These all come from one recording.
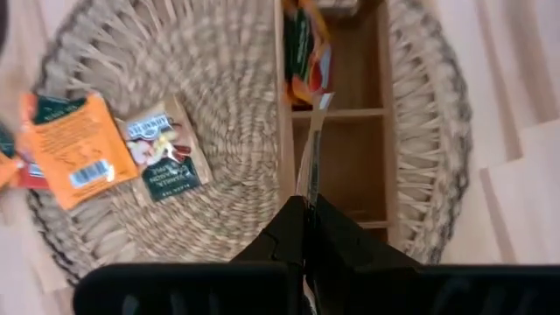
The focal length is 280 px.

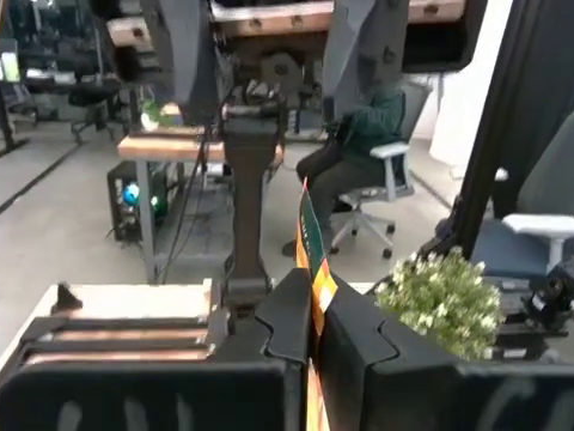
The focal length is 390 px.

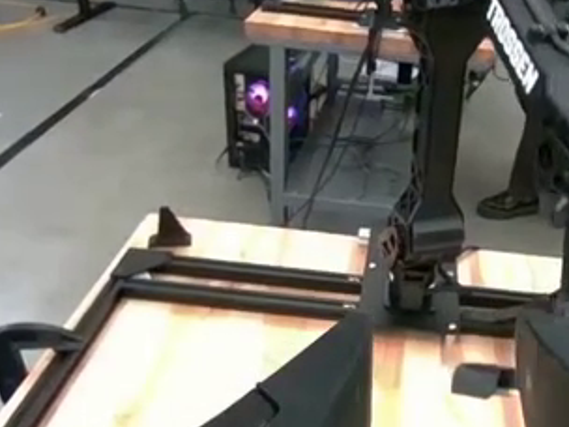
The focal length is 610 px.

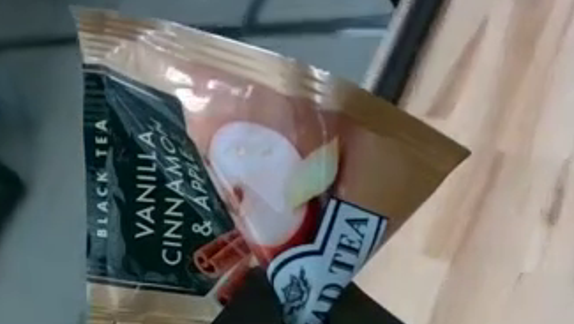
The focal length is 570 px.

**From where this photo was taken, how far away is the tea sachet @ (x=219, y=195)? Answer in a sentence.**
The tea sachet @ (x=219, y=195) has a depth from the camera of 0.102 m.

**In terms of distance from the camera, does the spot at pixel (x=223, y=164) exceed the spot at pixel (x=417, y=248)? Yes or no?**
no

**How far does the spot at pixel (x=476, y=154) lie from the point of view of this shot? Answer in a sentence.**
From where the picture was taken, the spot at pixel (x=476, y=154) is about 0.440 m away.

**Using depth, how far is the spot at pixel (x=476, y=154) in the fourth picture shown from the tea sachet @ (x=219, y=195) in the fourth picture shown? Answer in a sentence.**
distance from the spot at pixel (x=476, y=154) in the fourth picture shown to the tea sachet @ (x=219, y=195) in the fourth picture shown is roughly 0.371 m

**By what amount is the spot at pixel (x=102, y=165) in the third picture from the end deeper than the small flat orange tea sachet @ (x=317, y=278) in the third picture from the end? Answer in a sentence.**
The depth offset of the spot at pixel (x=102, y=165) in the third picture from the end relative to the small flat orange tea sachet @ (x=317, y=278) in the third picture from the end is 3.834 m.

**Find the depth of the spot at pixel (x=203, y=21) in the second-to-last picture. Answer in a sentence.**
Measured from the camera, the spot at pixel (x=203, y=21) in the second-to-last picture is 4.910 m away.

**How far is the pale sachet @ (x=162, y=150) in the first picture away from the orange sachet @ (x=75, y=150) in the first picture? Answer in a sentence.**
The vector from the pale sachet @ (x=162, y=150) in the first picture to the orange sachet @ (x=75, y=150) in the first picture has a length of 0.066 m.

